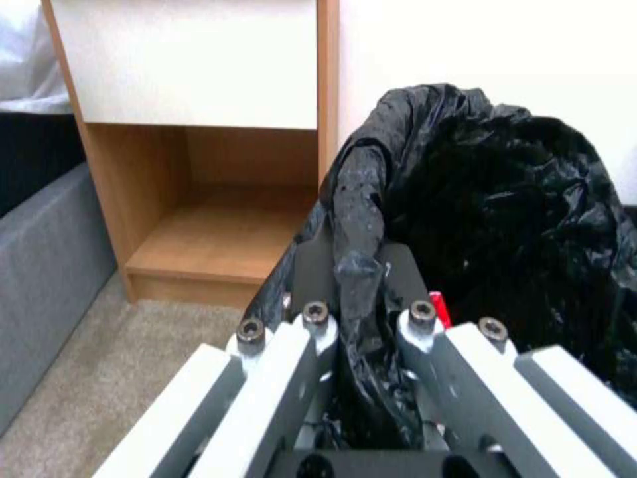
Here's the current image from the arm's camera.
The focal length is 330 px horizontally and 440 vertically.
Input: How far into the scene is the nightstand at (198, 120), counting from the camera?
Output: approximately 474 millimeters
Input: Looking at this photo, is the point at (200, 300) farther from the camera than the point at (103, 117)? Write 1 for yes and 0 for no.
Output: 1
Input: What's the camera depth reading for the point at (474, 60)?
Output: approximately 706 millimeters
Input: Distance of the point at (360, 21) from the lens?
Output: approximately 700 millimeters
